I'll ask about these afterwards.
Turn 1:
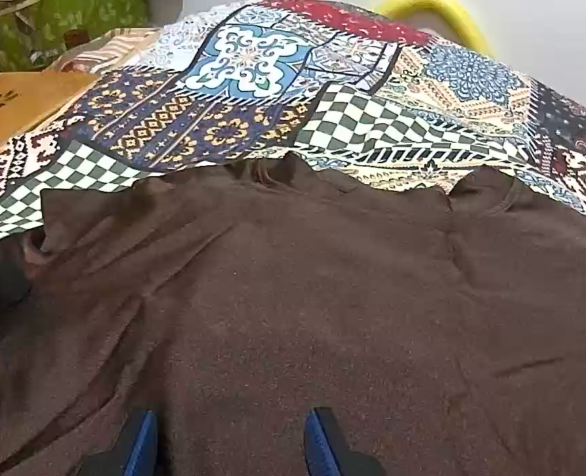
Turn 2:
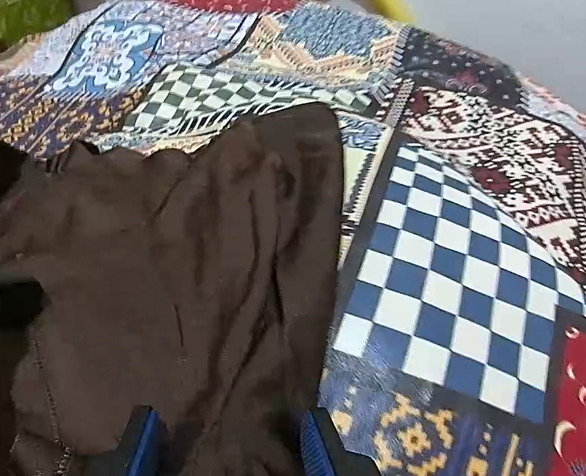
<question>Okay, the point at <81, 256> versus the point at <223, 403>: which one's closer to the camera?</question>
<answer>the point at <223, 403></answer>
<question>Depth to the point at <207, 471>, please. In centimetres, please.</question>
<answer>around 9.7 centimetres</answer>
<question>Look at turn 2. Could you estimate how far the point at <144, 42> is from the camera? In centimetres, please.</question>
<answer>around 42.9 centimetres</answer>
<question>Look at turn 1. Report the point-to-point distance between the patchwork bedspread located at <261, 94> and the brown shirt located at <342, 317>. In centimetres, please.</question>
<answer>around 32.9 centimetres</answer>
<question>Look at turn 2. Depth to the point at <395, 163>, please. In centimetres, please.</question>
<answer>around 20.3 centimetres</answer>
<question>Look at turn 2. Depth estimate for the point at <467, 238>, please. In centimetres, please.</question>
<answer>around 16.9 centimetres</answer>
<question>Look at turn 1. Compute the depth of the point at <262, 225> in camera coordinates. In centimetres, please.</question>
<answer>around 19.3 centimetres</answer>
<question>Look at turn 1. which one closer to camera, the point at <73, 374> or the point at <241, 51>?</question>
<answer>the point at <73, 374></answer>
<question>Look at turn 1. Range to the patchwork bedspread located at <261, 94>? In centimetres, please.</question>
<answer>around 41.8 centimetres</answer>
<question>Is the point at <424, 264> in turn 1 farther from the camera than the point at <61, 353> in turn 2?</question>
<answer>yes</answer>
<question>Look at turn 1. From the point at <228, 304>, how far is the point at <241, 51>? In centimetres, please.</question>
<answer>around 39.3 centimetres</answer>
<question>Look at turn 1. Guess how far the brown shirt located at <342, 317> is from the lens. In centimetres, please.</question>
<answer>around 14.6 centimetres</answer>
